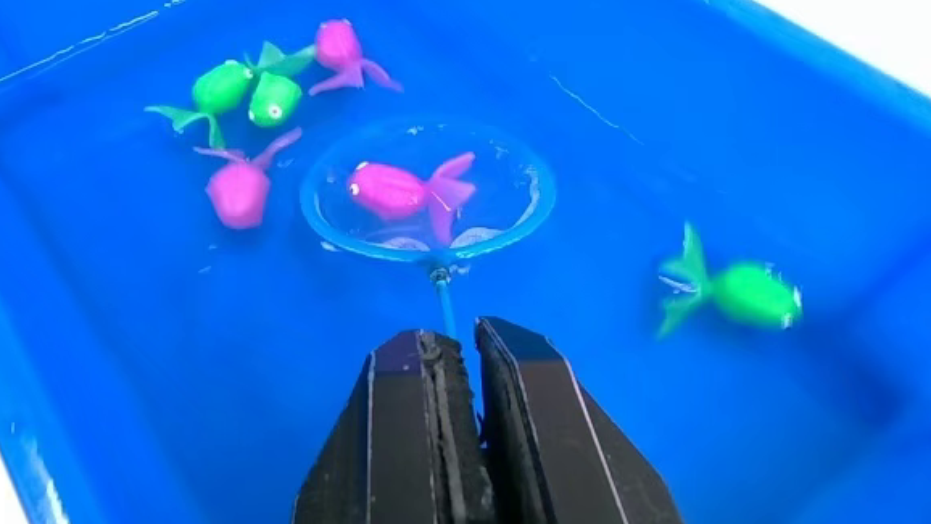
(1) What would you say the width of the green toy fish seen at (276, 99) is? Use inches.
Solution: Just about 0.6in.
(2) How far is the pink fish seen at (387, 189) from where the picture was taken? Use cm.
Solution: Around 18.5cm.
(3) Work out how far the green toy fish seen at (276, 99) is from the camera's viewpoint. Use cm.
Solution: 21.8cm, roughly.
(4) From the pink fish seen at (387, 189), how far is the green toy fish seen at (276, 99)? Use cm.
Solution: ~6.4cm
